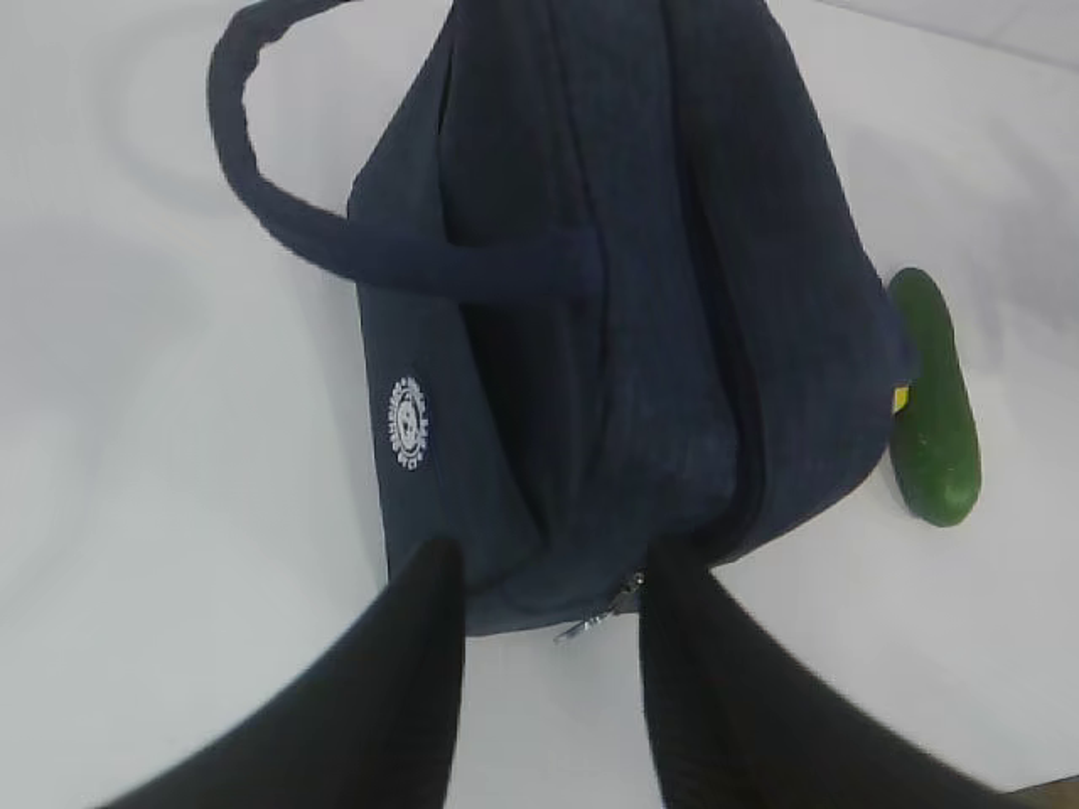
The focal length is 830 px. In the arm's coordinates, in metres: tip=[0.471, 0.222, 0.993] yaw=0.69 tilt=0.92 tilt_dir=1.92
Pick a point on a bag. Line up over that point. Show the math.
Bag: pixel (634, 341)
Going straight down, the gripper lands at: (301, 735)
Gap right in the picture ≈ 0.041 m
Gap up in the picture ≈ 0.080 m
Picture right, in the arm's axes = (cos(yaw), sin(yaw)) = (cos(0.69), sin(0.69)) = (0.771, 0.637)
Picture up, in the arm's axes = (-sin(yaw), cos(yaw)) = (-0.637, 0.771)
Move = gap right * picture right + gap up * picture up = 0.041 * (0.771, 0.637) + 0.080 * (-0.637, 0.771) = (-0.019, 0.088) m
New position = tip + move = (0.471, 0.222) + (-0.019, 0.088) = (0.452, 0.310) m
Length of the move = sqrt((-0.019)^2 + 0.088^2) = 0.090 m
Lined up already (within 0.02 m)? 0.090 >= 0.02, so no
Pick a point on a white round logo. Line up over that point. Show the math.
White round logo: pixel (407, 400)
Going straight down, the gripper lands at: (301, 735)
Gap right in the picture ≈ 0.012 m
Gap up in the picture ≈ 0.111 m
Picture right, in the arm's axes = (cos(yaw), sin(yaw)) = (cos(0.69), sin(0.69)) = (0.771, 0.637)
Picture up, in the arm's axes = (-sin(yaw), cos(yaw)) = (-0.637, 0.771)
Move = gap right * picture right + gap up * picture up = 0.012 * (0.771, 0.637) + 0.111 * (-0.637, 0.771) = (-0.061, 0.093) m
New position = tip + move = (0.471, 0.222) + (-0.061, 0.093) = (0.410, 0.315) m
Length of the move = sqrt((-0.061)^2 + 0.093^2) = 0.111 m
Lined up already (within 0.02 m)? 0.111 >= 0.02, so no
